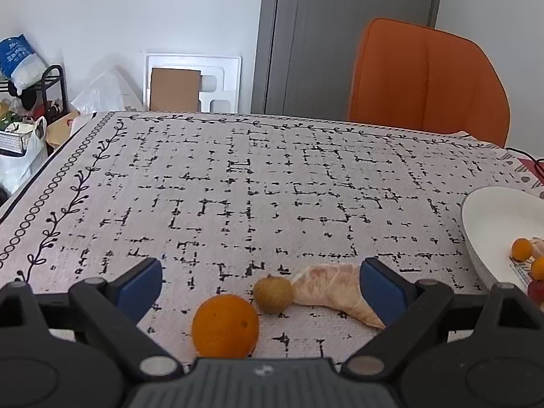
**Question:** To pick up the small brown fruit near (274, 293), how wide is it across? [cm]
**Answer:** about 2.6 cm

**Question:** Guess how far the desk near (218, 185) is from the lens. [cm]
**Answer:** about 34.2 cm

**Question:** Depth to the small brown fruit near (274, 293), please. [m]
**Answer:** about 0.215 m

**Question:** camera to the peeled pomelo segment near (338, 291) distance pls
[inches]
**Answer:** about 9.0 in

